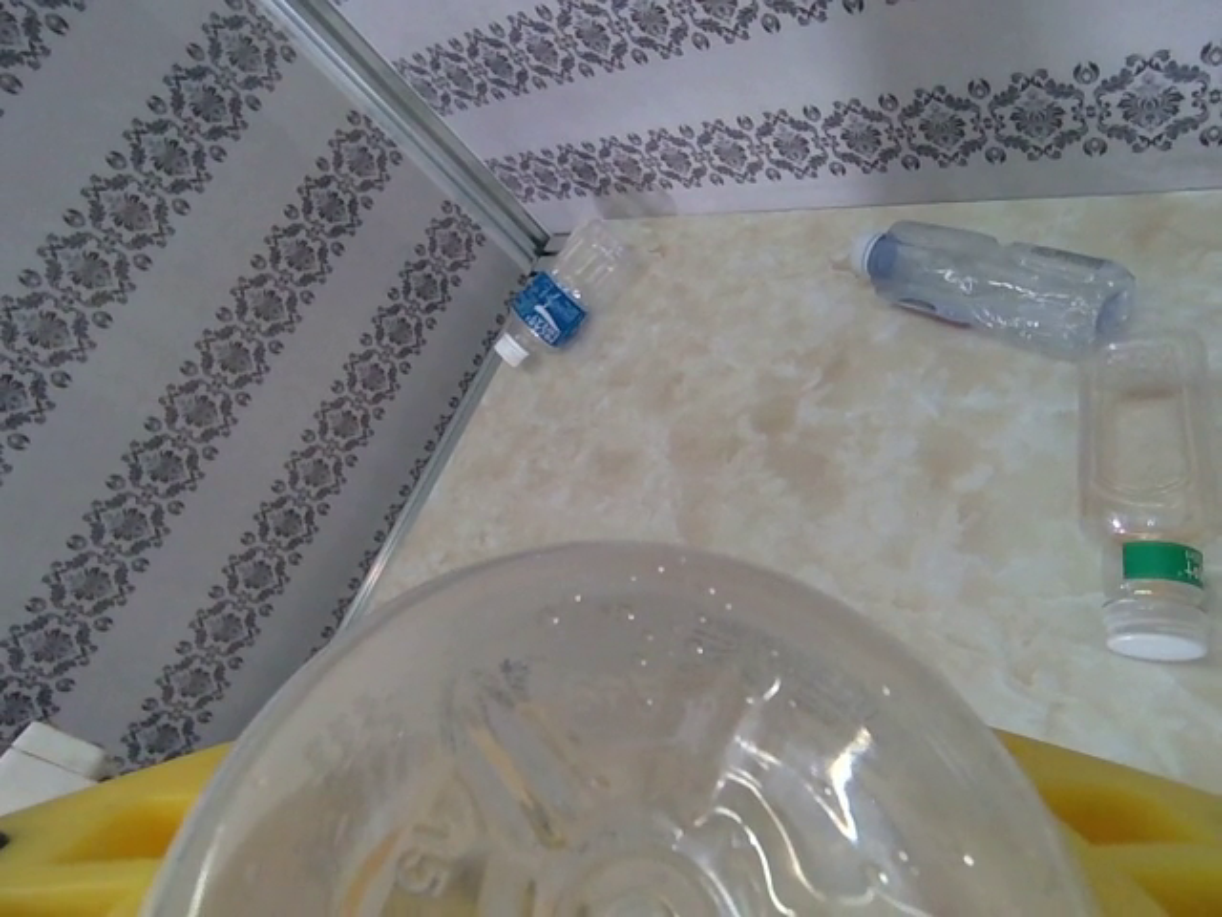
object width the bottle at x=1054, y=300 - 5cm
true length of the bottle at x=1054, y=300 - 18cm
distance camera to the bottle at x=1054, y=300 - 45cm
